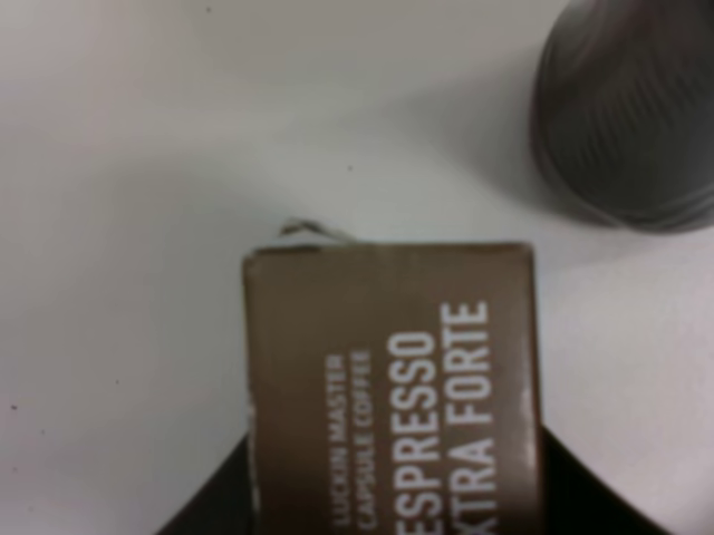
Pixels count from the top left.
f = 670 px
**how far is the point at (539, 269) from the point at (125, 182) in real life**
About 108 millimetres apart.

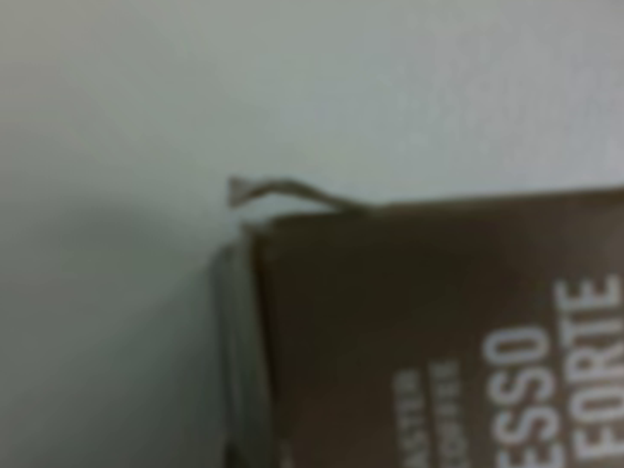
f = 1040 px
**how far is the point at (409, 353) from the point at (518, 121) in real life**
About 70 millimetres apart.

